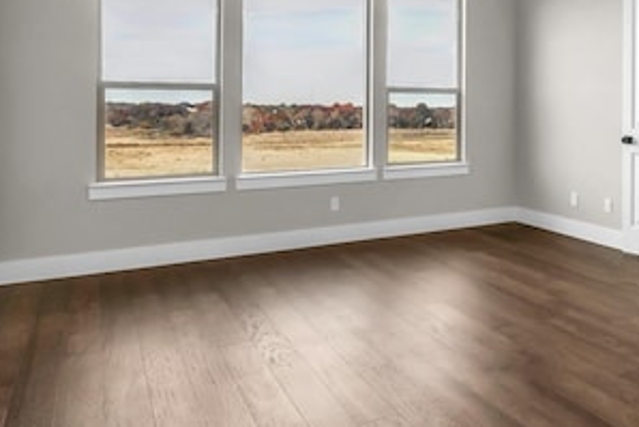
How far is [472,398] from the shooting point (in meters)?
2.53

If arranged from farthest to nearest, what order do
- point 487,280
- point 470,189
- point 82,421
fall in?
point 470,189
point 487,280
point 82,421

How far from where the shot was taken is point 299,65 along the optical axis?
506cm

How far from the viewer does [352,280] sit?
168 inches

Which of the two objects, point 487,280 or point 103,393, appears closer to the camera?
point 103,393

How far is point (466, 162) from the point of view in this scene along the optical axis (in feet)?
18.9

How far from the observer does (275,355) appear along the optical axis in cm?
310

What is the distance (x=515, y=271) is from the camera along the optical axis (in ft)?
14.1

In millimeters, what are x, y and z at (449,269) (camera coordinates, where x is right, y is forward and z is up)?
(976, 4427, -398)

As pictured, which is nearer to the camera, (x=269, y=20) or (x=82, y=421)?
(x=82, y=421)

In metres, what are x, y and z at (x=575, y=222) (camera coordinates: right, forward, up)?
(2.36, 5.27, -0.08)

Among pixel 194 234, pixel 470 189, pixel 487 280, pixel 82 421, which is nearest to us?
pixel 82 421

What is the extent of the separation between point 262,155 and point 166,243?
0.99 metres

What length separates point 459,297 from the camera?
381cm

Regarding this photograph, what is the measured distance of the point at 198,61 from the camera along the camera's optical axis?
4743mm

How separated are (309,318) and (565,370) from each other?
144cm

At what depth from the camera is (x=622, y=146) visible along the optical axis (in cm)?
457

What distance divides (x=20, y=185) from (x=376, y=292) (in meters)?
2.50

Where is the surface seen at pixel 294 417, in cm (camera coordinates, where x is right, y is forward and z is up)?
(-7, 250, -76)

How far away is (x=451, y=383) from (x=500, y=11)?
4.27m

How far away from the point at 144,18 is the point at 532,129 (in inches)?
144

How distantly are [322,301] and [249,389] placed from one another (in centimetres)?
116

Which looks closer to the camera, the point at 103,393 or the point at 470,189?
the point at 103,393
